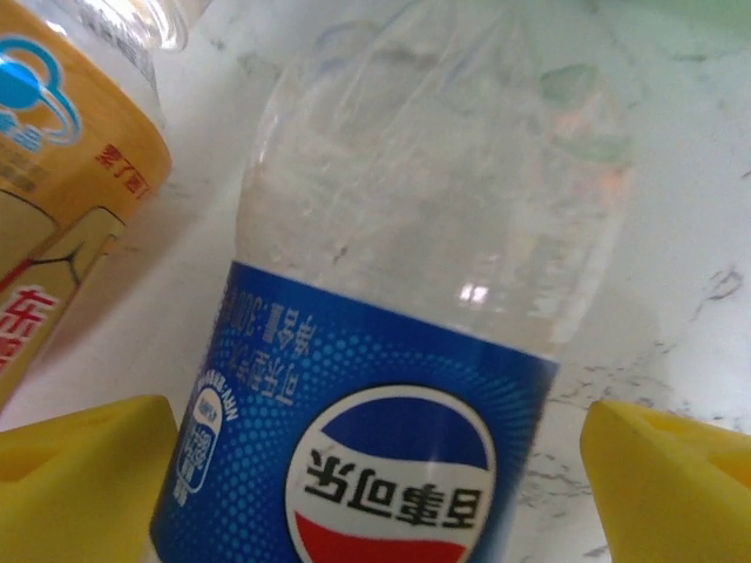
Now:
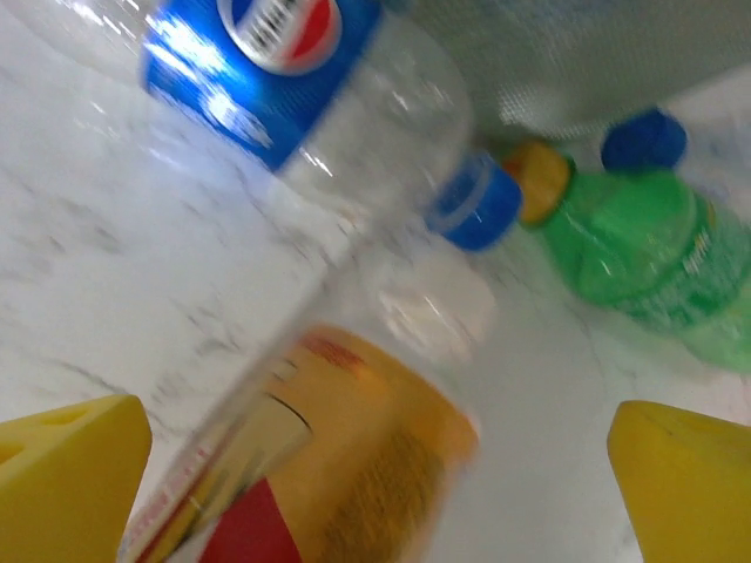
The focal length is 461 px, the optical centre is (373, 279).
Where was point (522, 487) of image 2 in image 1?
[508, 234]
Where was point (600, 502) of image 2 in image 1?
[658, 245]
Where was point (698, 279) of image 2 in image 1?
out of view
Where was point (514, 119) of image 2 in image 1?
out of view
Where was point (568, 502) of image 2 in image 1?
[597, 249]
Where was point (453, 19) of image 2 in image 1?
out of view
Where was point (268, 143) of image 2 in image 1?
out of view
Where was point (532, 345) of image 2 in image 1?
[492, 41]
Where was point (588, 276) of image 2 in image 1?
out of view
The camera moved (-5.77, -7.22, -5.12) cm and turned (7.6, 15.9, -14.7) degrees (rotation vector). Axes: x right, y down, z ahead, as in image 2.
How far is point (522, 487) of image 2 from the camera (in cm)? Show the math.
Match in image 1: (508, 234)
Lens distortion: small
With the camera's turn undone = (508, 234) rotated by (-7.6, -15.9, 14.7) degrees = (376, 314)
Shift in y = 314 - 487 = -173 px
Pixels from centre = 314 - 279 = 35 px
Depth = (focal length * move down - pixels from centre * move ahead) / shift = (461 * (-7.22) - 35 * (-5.12)) / (-173) = (-3328.42 - (-179.2)) / (-173) = -3149.22 / (-173) = 18.2 cm
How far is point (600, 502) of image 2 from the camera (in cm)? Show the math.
Match in image 1: (658, 245)
Lens distortion: small
With the camera's turn undone = (658, 245) rotated by (-7.6, -15.9, 14.7) degrees = (498, 357)
Shift in y = 357 - 502 = -145 px
Pixels from centre = 357 - 279 = 78 px
Depth = (focal length * move down - pixels from centre * move ahead) / shift = (461 * (-7.22) - 78 * (-5.12)) / (-145) = (-3328.42 - (-399.36)) / (-145) = -2929.06 / (-145) = 20.2 cm
